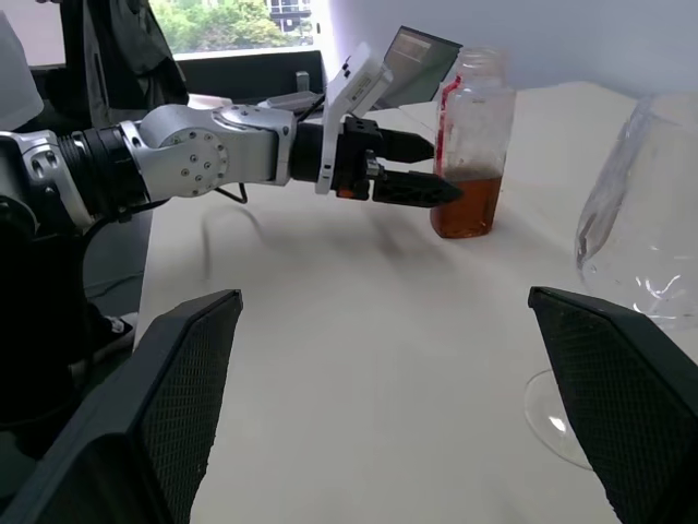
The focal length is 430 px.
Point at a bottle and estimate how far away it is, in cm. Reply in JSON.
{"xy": [476, 104], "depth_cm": 33.5}
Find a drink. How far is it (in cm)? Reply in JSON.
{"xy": [466, 217], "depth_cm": 40.3}
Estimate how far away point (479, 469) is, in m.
0.240
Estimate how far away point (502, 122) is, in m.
0.347
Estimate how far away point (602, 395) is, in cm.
7.6
